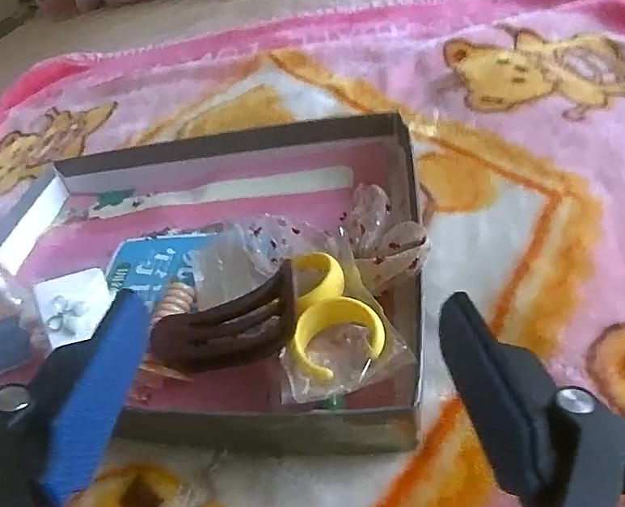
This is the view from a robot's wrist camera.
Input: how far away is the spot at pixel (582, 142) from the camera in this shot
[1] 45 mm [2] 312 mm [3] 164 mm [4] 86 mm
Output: 2
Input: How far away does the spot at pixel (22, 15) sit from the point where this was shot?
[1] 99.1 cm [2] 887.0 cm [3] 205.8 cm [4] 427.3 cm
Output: 3
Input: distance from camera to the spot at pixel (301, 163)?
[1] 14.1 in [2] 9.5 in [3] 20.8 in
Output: 1
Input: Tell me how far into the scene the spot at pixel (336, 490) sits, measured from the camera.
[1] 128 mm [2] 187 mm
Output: 2
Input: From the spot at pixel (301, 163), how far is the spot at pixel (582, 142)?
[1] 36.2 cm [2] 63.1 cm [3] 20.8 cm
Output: 3
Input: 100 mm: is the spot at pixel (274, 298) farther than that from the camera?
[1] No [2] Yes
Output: 2
